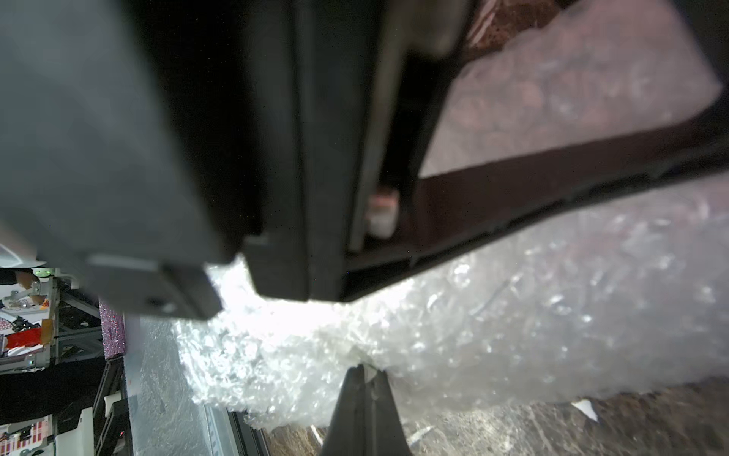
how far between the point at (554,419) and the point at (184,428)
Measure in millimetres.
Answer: Around 447 mm.
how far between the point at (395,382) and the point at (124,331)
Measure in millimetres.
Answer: Around 780 mm.
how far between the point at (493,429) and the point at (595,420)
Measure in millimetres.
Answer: Around 44 mm.
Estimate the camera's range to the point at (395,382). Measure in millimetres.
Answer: 85 mm from the camera.
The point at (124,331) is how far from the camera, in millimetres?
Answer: That's 596 mm.
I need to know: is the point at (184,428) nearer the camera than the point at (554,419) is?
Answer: nope
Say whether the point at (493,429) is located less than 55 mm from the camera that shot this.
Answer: nope
